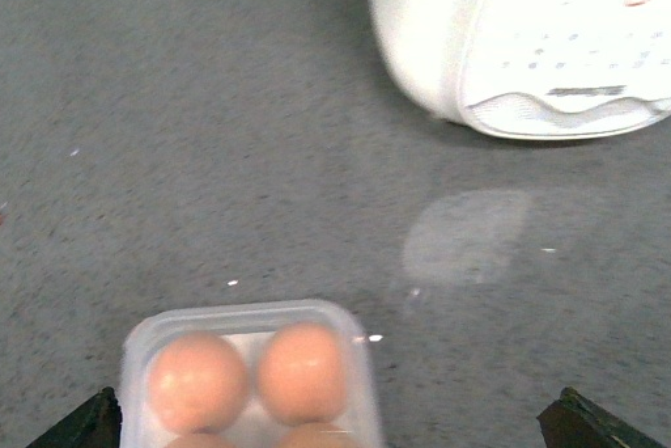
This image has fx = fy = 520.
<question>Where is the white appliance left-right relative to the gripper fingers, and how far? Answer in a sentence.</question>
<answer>To line the gripper up with the white appliance, it needs to move 121 millimetres to the right.</answer>
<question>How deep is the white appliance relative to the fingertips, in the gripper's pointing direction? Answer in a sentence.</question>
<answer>The axial distance from the jaws to the white appliance is 238 millimetres.</answer>
